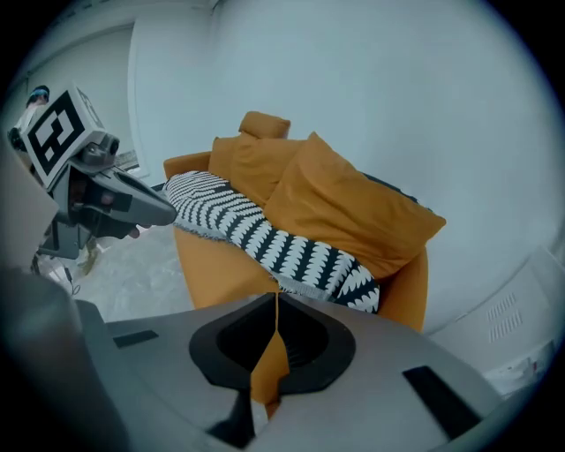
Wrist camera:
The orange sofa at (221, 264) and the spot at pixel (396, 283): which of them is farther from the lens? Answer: the orange sofa at (221, 264)
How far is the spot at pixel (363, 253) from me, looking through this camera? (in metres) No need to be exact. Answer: 0.32m
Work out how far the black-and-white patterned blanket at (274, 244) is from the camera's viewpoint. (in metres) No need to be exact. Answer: 0.40m
